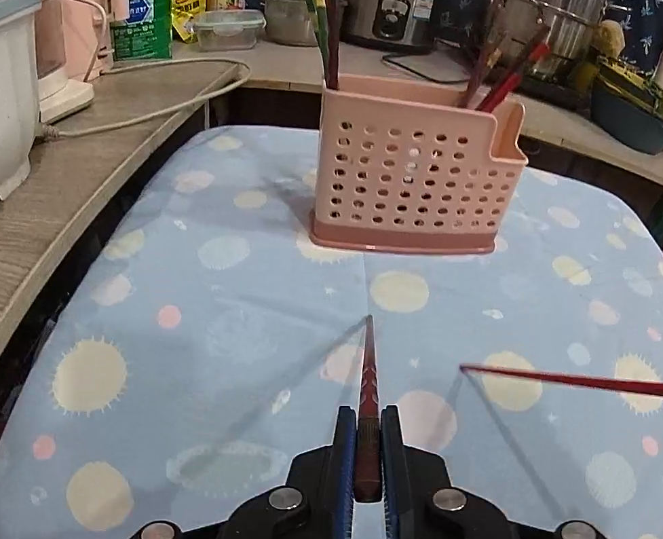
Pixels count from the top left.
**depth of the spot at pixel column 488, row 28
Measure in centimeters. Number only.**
77

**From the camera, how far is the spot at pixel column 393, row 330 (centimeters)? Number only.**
32

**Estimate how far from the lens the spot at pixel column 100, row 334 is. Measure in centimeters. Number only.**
29

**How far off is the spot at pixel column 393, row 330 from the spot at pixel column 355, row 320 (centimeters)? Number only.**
3

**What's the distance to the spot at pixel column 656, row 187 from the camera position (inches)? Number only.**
29

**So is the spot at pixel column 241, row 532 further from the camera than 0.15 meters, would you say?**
no

